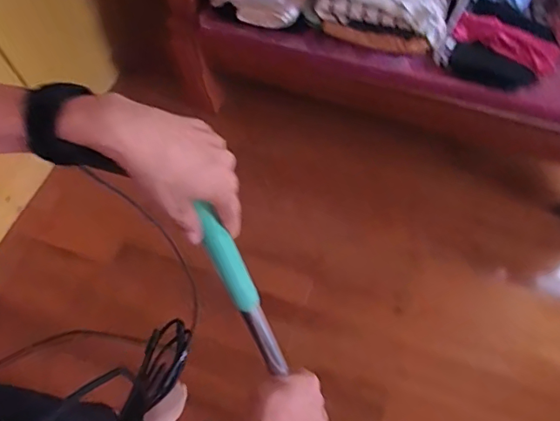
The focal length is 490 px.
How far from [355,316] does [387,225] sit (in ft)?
0.976

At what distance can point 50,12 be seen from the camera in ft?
3.344

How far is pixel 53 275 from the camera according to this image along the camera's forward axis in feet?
5.035

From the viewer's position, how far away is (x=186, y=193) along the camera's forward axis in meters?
0.381

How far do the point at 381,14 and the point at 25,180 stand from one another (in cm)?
114.3

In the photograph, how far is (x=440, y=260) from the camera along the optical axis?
1.482 m

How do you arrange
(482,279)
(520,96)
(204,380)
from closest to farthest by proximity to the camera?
(520,96) < (204,380) < (482,279)

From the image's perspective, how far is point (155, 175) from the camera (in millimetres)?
354

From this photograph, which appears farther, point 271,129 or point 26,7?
point 271,129

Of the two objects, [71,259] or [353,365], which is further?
[71,259]

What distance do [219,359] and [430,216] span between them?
2.506 feet

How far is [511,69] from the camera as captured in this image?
123.5 centimetres

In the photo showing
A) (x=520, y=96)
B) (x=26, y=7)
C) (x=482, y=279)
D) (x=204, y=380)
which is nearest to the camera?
(x=26, y=7)

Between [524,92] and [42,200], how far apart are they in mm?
1428

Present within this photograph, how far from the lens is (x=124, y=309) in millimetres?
1486

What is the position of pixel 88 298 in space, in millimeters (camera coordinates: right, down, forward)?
(-581, 267, 1514)

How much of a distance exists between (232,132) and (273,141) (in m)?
0.146

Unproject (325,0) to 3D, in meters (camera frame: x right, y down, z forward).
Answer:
(0.115, -0.534, 1.241)

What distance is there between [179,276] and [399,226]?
2.223 feet

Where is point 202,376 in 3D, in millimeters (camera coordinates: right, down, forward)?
(-211, 451, 1355)

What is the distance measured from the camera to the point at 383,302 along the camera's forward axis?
139.2 cm

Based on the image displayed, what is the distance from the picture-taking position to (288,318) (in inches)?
54.66
